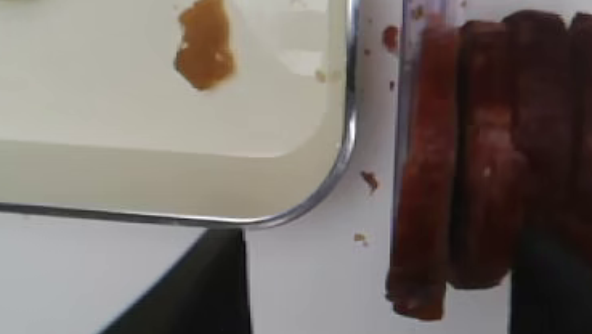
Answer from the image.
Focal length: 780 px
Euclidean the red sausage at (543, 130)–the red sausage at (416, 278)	0.038 m
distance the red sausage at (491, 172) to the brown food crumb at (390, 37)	0.065 m
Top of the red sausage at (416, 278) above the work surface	0.070 m
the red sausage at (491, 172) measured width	0.012 m
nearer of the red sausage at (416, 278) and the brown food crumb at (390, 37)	the red sausage
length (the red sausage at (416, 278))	0.058 m
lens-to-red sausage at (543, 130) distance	0.154 m
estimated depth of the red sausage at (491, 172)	0.153 m
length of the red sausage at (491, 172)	0.056 m
